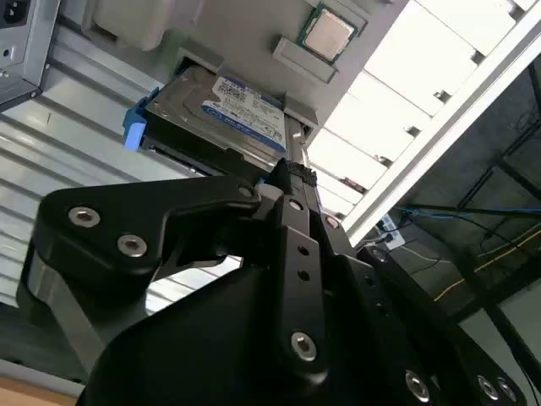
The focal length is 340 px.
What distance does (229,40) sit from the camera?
11.05 inches

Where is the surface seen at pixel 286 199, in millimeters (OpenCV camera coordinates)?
(6, -1, 120)

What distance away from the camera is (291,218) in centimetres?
11.0

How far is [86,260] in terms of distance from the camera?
69mm

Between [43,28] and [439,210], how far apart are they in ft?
4.206

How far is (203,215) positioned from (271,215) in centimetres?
2.7

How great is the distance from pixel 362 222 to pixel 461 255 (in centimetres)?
127.7

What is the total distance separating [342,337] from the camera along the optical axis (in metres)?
0.081

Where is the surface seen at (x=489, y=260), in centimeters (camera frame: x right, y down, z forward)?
(95.6, 25.8, 144.2)

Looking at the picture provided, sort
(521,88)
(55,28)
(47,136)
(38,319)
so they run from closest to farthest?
(38,319) → (55,28) → (47,136) → (521,88)

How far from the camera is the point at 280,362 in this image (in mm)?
62

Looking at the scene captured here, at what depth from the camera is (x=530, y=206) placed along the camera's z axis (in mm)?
1295

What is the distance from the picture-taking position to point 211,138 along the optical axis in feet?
0.582

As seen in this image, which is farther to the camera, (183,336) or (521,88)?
(521,88)

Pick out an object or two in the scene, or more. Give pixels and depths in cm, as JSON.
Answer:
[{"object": "small silver CPU chip", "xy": [329, 35], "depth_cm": 27.0}, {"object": "disk", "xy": [224, 111], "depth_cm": 21.3}]

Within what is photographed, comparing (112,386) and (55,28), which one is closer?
(112,386)

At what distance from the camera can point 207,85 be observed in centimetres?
23.4

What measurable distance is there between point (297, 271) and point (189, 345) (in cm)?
3.5
